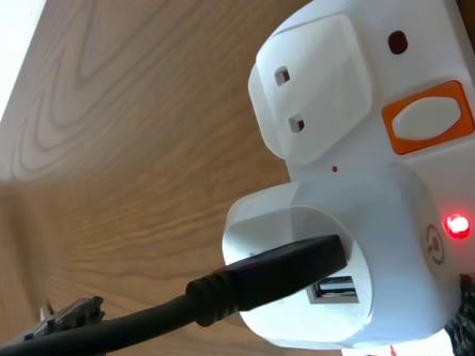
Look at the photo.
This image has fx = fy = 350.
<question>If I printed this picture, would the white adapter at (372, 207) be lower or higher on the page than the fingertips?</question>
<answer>higher</answer>
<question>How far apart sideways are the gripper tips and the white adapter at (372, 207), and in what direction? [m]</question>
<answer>right 0.026</answer>
